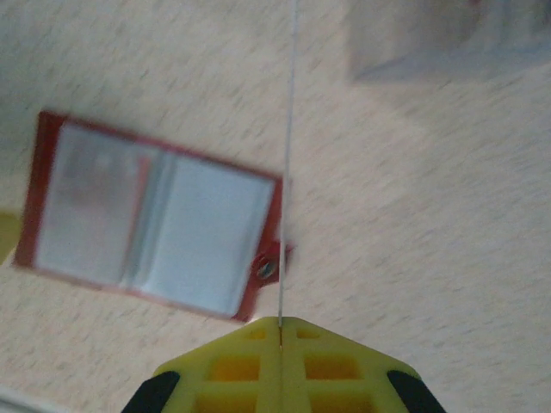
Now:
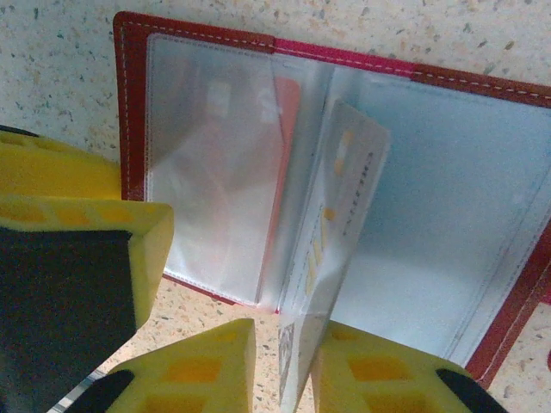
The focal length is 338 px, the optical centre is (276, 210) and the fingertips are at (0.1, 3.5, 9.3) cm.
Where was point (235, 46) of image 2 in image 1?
[113, 135]
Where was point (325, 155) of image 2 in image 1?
[162, 196]
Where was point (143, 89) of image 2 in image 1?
[51, 151]
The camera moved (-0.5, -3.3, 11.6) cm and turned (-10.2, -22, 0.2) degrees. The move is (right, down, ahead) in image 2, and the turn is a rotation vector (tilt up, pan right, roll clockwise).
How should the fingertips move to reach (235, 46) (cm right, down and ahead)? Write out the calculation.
Match in image 1: (113, 135)
Lens distortion: small
Corrected for the turn = (113, 135) rotated by (10.2, 22, -0.2) degrees = (249, 80)
Disparity in y = 80 - 46 = 34 px
Pixels from centre = 80 - 210 = -130 px
Depth = (focal length * move down - pixels from centre * move ahead) / disparity = (338 * (-3.3) - (-130) * 11.6) / 34 = (-1115.4 - (-1508)) / 34 = 392.6 / 34 = 11.5 cm
Right of the camera = (x - centre x) * depth / focal length = (235 - 276) * 11.5 / 338 = -1.4 cm
Down from the camera = (y - centre y) * depth / focal length = (46 - 210) * 11.5 / 338 = -5.6 cm
Offset = (right, down, depth) - fingertips = (-1.4, -5.6, 11.5) - (0.1, 3.5, 9.3) = (-1.5, -9.1, 2.2) cm
Would closing now pinch that exact spot? no
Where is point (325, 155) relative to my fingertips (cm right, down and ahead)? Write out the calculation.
Match in image 1: (162, 196)
Lens distortion: small, but there's too little parallax to triangulate reliably
Depth by eye ~ 10.4 cm
Right of the camera = (x - centre x) * depth / focal length = (325 - 276) * 10.4 / 338 = 1.5 cm
Down from the camera = (y - centre y) * depth / focal length = (155 - 210) * 10.4 / 338 = -1.7 cm
Offset = (right, down, depth) - fingertips = (1.5, -1.7, 10.4) - (0.1, 3.5, 9.3) = (1.4, -5.2, 1.1) cm
Would closing now pinch that exact spot? no
